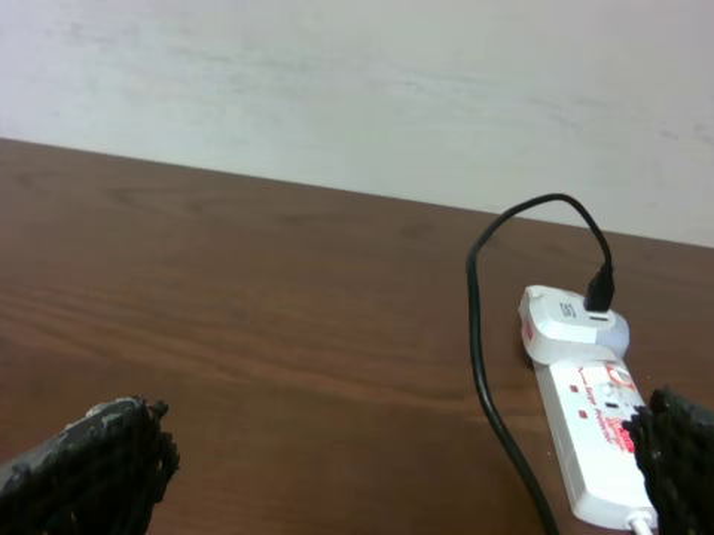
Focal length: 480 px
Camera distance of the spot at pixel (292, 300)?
About 41.7 centimeters from the camera.
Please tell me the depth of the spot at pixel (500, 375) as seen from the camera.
It's 35.9 centimeters away.
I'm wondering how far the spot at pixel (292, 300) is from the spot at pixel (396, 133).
That's roughly 27.0 centimeters.
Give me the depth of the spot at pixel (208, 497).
It's about 26.0 centimeters away.
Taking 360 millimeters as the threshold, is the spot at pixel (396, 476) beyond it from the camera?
No
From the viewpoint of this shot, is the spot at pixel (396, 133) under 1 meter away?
Yes
